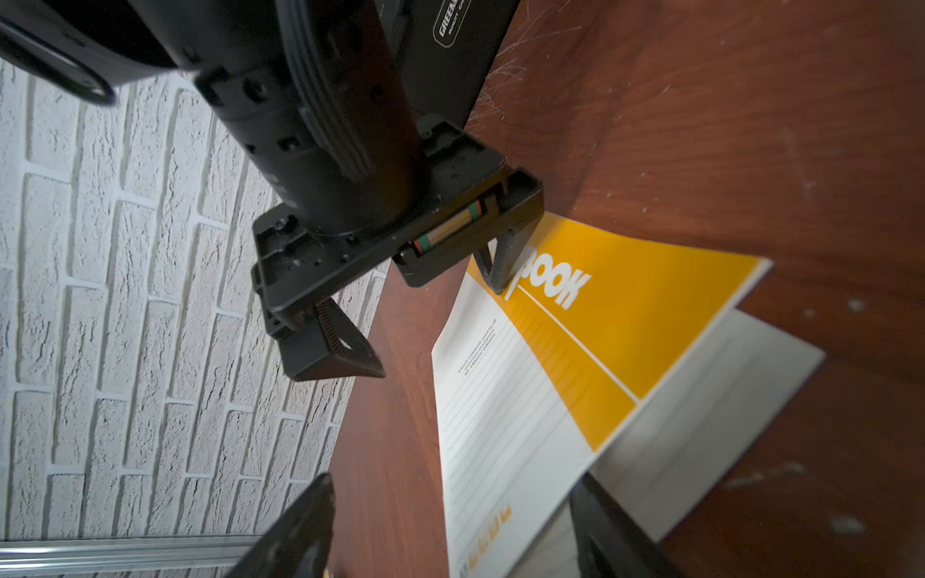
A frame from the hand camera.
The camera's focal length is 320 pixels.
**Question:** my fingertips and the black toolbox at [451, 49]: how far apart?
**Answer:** 33.9 centimetres

